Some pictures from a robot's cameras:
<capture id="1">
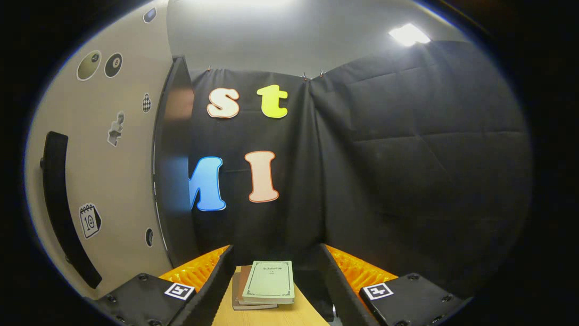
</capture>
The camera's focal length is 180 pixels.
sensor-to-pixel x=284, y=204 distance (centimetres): 93
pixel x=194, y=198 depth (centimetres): 75
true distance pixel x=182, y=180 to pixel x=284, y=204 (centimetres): 58
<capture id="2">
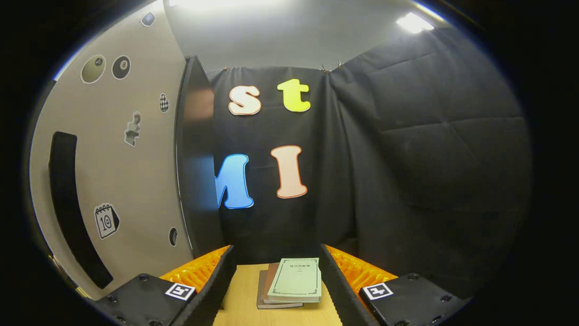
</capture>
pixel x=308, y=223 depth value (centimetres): 88
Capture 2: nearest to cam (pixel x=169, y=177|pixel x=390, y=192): pixel x=169, y=177
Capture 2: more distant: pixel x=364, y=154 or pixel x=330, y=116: pixel x=330, y=116
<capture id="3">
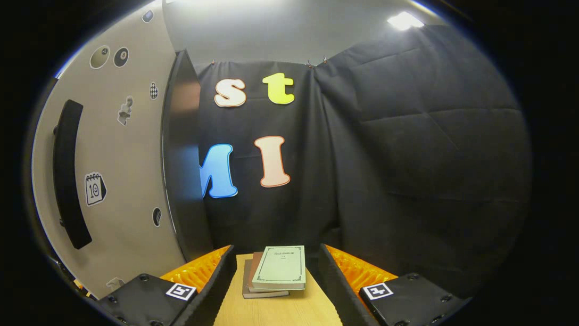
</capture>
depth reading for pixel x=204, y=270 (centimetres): 8
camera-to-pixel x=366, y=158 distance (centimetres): 79
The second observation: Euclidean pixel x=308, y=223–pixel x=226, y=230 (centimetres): 46
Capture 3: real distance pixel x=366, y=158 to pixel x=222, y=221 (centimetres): 84
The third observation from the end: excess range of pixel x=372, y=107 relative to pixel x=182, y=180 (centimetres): 23
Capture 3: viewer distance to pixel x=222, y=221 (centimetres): 82
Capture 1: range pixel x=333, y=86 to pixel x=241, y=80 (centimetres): 57
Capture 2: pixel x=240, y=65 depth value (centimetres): 95
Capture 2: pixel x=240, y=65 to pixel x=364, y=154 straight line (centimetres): 100
